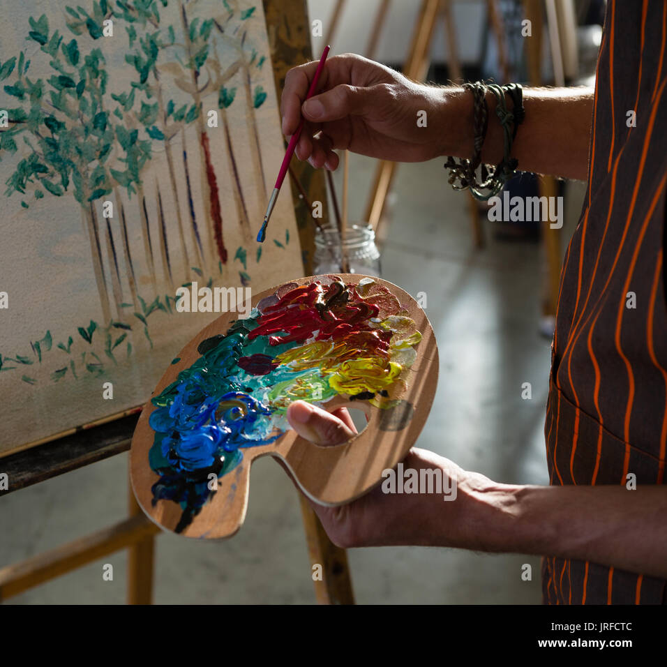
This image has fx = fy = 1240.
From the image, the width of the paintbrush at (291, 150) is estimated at 0.7 cm.
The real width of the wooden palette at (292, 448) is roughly 16.2 cm.
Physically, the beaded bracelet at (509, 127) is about 10.5 cm in length.
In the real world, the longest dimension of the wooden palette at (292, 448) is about 23.9 cm.
